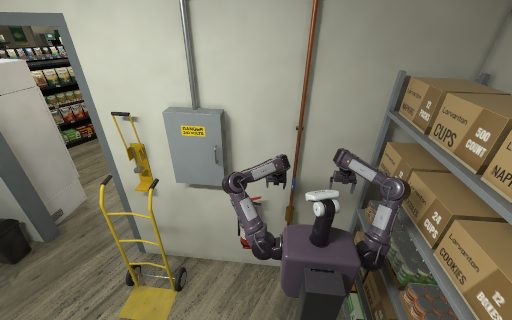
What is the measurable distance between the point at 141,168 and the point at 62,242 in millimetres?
1658

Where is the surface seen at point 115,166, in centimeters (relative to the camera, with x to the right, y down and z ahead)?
(-114.9, 5.3, 188.5)

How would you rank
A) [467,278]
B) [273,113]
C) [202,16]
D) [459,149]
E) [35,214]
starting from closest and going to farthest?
[467,278] < [459,149] < [202,16] < [273,113] < [35,214]

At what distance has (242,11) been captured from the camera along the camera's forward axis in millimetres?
1248

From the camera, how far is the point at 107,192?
10.756 ft

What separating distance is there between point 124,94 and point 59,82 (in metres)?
3.651

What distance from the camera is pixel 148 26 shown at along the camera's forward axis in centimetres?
133.3

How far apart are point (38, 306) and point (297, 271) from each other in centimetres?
242.5

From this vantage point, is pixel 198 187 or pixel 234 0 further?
pixel 198 187

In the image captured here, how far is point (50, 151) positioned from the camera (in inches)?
102.19

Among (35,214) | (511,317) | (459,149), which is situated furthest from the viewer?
(35,214)

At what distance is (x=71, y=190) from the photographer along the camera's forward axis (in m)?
2.901

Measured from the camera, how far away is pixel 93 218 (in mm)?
2846

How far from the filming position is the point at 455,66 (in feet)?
4.186

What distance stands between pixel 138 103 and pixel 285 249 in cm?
136.6

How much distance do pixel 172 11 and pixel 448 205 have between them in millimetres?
1631

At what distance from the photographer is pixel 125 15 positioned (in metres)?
1.317

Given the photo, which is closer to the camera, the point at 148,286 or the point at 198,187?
the point at 198,187

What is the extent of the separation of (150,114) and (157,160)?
1.246 ft

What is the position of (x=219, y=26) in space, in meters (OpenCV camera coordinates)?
(-0.205, -0.751, 1.296)

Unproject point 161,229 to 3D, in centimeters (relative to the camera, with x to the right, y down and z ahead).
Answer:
(-91.3, 67.1, 222.6)

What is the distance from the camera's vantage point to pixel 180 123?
4.923 feet

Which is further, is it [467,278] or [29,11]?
[29,11]
